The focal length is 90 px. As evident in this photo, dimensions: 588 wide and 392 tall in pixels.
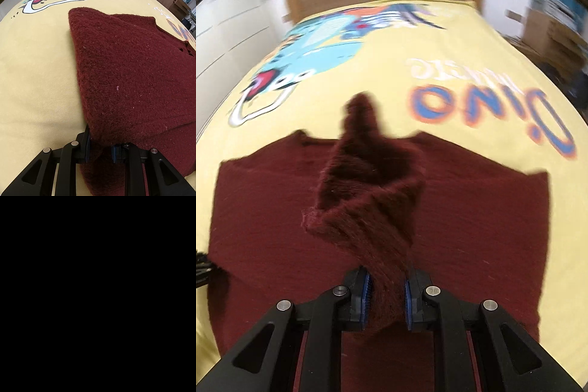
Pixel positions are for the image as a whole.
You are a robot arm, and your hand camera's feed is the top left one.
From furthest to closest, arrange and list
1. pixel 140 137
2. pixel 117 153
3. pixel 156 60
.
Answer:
pixel 156 60, pixel 140 137, pixel 117 153

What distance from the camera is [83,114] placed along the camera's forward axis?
0.096 metres

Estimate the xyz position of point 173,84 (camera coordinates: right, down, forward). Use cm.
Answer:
(12.6, -2.3, 11.8)

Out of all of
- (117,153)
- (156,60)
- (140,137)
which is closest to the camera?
(117,153)

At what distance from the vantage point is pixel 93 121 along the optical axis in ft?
0.285

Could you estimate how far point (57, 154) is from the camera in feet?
0.203

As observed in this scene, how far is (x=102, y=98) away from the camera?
91mm

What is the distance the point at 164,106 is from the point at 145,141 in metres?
0.055

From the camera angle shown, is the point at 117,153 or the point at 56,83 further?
the point at 56,83

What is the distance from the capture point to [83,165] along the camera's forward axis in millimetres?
80

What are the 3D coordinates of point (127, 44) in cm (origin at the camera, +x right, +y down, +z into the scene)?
(4.1, -7.5, 11.0)

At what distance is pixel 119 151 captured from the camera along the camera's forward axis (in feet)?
0.230

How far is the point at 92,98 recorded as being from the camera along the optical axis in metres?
0.090

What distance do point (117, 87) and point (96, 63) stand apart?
1.33 inches

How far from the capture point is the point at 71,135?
9.2 centimetres

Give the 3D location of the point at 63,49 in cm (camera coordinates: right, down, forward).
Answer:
(-4.4, -6.1, 10.3)

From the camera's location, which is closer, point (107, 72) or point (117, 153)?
point (117, 153)

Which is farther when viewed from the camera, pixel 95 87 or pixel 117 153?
pixel 95 87

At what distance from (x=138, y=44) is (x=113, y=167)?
6.62 inches

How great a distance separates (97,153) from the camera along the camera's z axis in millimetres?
84

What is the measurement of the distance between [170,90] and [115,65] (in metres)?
0.098

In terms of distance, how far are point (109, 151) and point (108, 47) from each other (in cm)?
12.0

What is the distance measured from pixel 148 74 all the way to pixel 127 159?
10.5cm
